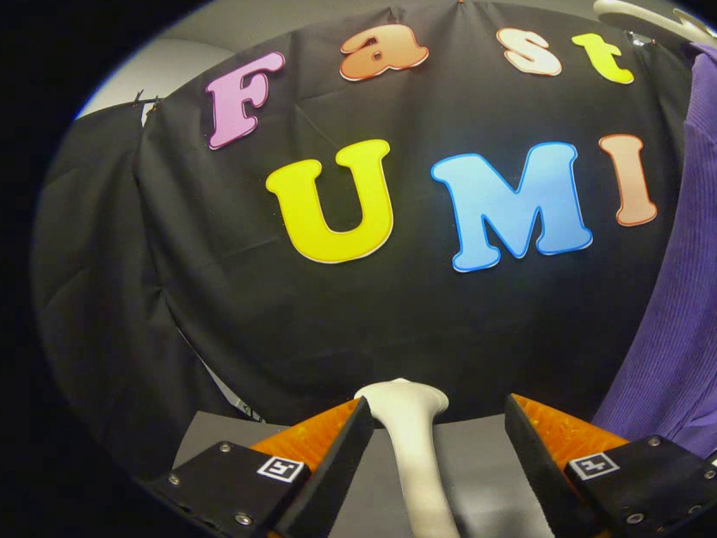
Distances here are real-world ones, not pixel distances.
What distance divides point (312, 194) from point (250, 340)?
490mm

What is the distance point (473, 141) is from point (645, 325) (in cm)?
54.2

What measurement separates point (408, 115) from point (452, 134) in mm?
109

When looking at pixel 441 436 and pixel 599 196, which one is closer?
pixel 441 436

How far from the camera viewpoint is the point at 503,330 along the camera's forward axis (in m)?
0.626

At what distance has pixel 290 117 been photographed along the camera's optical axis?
569 mm

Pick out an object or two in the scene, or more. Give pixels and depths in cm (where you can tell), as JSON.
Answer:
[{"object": "white garment steamer", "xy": [415, 468]}, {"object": "white hanger", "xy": [652, 18]}, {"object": "black cloth wall", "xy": [223, 306], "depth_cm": 73.8}]

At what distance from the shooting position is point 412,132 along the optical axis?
541mm

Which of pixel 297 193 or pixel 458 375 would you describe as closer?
pixel 297 193

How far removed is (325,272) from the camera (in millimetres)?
668

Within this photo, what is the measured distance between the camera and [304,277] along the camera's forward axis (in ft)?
2.232

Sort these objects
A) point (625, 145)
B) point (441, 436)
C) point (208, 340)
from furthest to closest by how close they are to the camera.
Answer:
point (208, 340) > point (625, 145) > point (441, 436)

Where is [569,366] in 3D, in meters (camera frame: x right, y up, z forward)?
(0.602, -0.335, 0.613)

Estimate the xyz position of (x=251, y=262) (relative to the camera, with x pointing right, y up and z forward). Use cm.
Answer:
(-27.6, 2.2, 68.8)

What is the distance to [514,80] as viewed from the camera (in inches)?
17.49

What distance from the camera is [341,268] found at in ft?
2.158

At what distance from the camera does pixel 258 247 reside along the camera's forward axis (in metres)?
0.674

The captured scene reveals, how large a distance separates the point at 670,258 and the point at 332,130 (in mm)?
643
